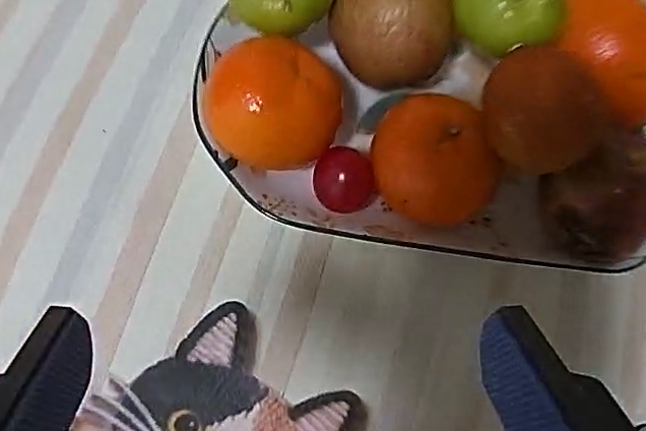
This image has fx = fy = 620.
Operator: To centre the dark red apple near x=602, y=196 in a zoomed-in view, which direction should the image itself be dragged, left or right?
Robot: Left
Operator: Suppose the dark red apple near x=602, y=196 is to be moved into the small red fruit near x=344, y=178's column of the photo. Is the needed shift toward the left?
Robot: Yes
